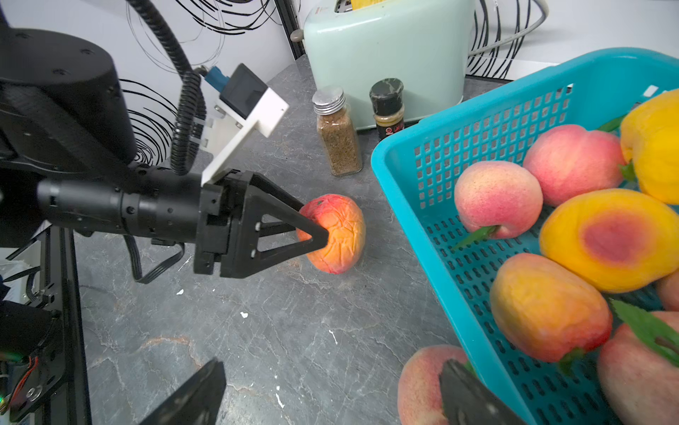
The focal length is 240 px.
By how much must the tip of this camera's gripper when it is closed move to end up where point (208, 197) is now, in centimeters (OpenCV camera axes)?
(-8.6, -6.0, 6.8)

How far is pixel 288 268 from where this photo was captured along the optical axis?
0.31m

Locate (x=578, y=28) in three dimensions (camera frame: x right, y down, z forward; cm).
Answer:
(36.0, -24.9, 34.6)

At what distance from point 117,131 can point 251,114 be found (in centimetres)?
8.4

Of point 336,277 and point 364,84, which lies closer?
point 336,277

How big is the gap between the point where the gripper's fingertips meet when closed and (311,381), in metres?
0.17

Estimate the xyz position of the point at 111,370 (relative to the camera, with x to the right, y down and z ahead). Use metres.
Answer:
(-0.278, 0.187, 0.297)

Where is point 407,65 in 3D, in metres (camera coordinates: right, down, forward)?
(0.102, -0.185, 0.323)

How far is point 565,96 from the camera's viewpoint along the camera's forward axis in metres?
0.24

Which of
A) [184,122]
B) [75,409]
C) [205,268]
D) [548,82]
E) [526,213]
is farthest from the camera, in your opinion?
[75,409]

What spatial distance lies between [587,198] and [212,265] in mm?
296

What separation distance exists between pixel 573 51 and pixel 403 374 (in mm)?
501

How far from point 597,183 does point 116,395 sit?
54.1cm

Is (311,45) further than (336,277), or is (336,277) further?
(311,45)

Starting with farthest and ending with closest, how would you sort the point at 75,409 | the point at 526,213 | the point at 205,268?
1. the point at 75,409
2. the point at 526,213
3. the point at 205,268

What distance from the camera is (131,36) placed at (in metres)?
0.50

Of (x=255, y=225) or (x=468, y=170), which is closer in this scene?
(x=255, y=225)

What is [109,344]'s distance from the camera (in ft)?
1.05

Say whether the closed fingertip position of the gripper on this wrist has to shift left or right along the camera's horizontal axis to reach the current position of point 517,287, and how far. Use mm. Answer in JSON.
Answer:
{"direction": "right", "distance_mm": 137}

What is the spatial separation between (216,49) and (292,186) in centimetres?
47.6

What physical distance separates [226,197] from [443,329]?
8.84 inches

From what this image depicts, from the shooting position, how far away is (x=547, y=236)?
203mm

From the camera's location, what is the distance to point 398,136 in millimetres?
239

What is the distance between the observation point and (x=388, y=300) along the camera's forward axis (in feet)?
0.84

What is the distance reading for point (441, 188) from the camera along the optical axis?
0.28m

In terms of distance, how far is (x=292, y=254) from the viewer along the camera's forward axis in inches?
7.97

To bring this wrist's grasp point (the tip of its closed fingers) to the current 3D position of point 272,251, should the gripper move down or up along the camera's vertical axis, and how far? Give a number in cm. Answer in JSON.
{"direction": "up", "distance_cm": 1.9}
